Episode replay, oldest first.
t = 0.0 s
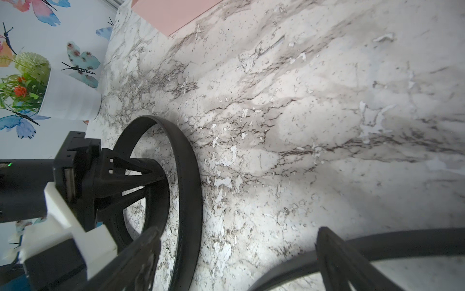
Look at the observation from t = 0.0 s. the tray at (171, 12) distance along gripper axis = 27.6 cm
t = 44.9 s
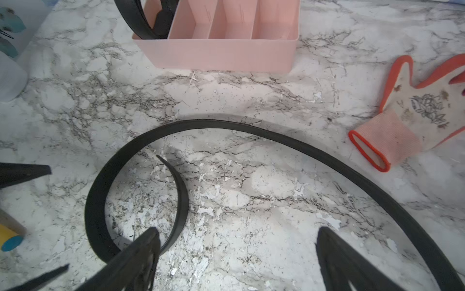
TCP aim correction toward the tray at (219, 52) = 2.8 cm left; 9.5 cm up
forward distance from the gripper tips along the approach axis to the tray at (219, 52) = 25.8 cm
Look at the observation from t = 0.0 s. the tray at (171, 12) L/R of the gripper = Left
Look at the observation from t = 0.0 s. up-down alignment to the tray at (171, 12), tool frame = 15.1 cm up
